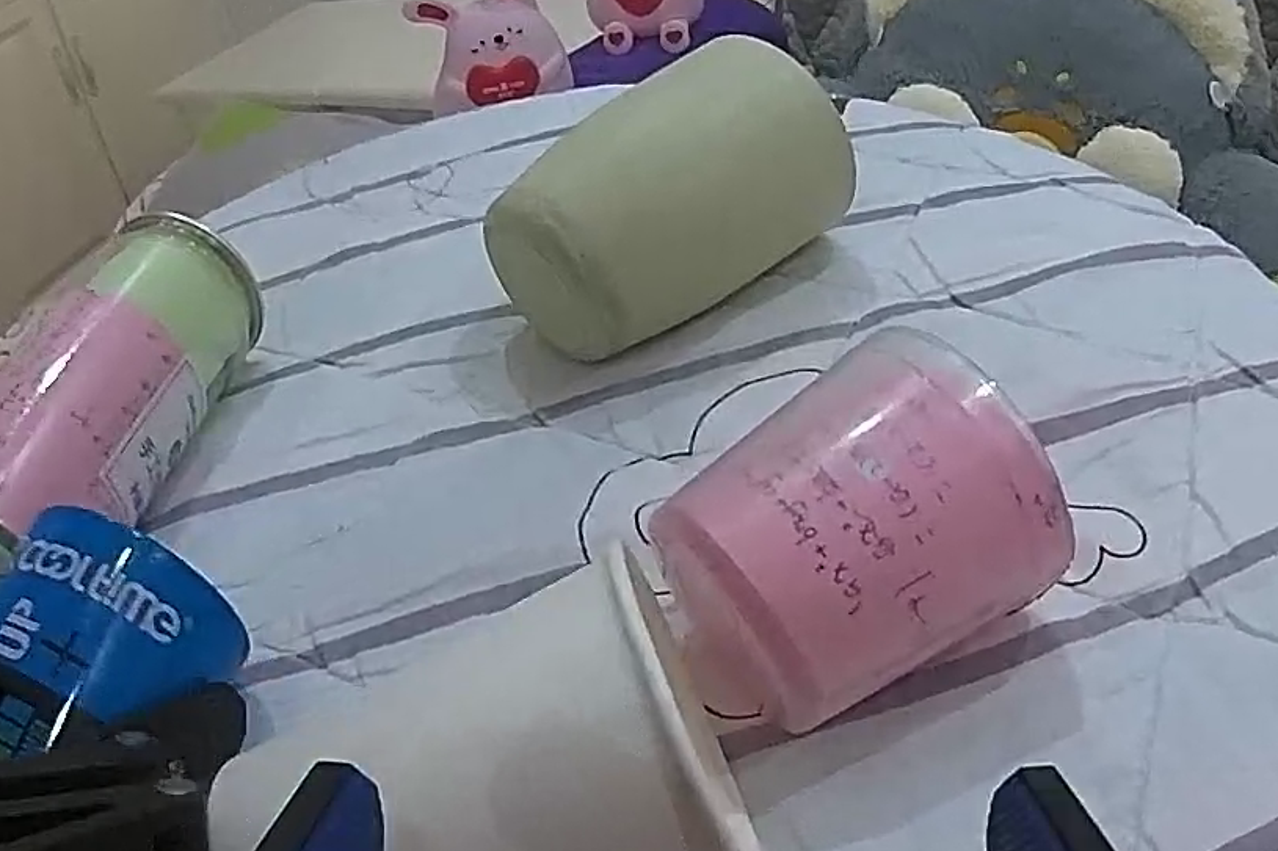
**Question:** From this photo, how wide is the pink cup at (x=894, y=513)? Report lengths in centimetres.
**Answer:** 7.6

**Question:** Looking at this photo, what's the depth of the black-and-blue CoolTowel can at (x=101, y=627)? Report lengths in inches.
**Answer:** 6.9

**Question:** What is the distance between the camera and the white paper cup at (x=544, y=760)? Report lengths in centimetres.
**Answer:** 13.7

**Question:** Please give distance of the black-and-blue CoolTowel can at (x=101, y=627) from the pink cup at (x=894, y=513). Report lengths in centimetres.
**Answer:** 16.3

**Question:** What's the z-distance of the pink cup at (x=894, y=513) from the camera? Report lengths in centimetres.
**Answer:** 17.9

